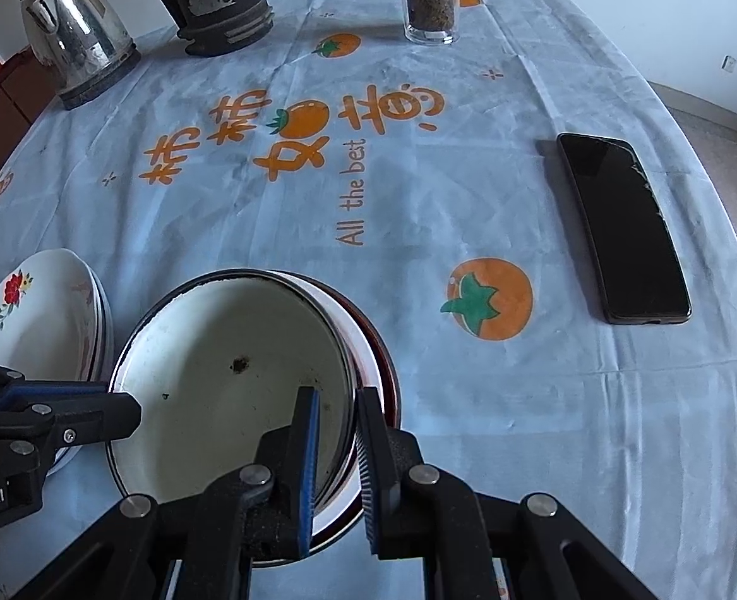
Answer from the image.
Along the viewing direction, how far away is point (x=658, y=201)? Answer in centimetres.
About 23.8 cm

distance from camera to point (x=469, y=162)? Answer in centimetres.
About 26.7 cm

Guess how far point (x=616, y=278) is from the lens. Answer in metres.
About 0.209 m

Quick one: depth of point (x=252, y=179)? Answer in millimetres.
About 281 mm

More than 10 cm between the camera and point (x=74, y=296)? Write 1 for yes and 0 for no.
1

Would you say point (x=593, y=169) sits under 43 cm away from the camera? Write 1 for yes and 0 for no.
1

